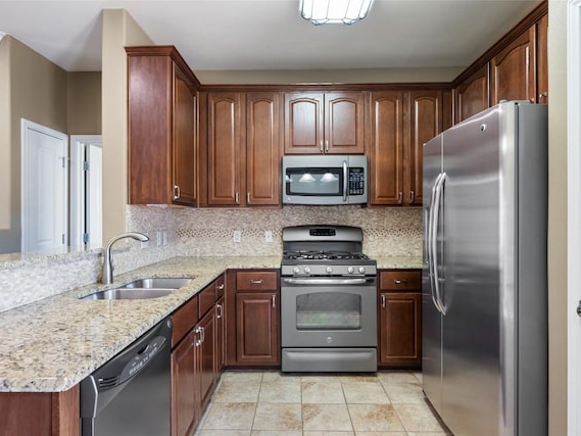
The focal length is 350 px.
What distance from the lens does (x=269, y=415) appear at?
7.39ft

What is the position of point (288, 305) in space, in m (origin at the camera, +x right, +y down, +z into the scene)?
(-0.02, 0.70, 2.79)

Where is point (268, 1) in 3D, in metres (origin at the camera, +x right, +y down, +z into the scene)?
(-0.15, -1.42, 2.30)

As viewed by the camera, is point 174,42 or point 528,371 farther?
point 174,42

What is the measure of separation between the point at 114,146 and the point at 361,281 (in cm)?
206

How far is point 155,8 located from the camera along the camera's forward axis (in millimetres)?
2386

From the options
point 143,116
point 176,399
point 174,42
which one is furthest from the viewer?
point 174,42

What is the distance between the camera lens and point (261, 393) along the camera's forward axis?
2.52 metres

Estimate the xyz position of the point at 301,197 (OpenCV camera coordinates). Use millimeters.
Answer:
(97, -177, 3032)

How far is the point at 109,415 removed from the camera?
1042 mm

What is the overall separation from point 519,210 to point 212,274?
5.80ft

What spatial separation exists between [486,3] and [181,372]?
2930 millimetres

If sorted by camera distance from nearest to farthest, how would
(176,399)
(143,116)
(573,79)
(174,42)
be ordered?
(573,79) → (176,399) → (143,116) → (174,42)

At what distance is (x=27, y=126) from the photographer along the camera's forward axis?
3.06 meters

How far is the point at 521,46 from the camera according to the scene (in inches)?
82.4

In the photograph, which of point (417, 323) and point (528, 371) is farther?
point (417, 323)

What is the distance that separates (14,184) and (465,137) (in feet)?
11.4

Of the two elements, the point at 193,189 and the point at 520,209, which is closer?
the point at 520,209

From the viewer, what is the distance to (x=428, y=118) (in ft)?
10.1

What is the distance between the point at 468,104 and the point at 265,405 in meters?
2.71

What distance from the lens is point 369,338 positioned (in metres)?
2.80

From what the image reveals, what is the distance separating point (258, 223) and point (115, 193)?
1374 millimetres

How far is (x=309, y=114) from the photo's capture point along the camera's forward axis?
3099 millimetres
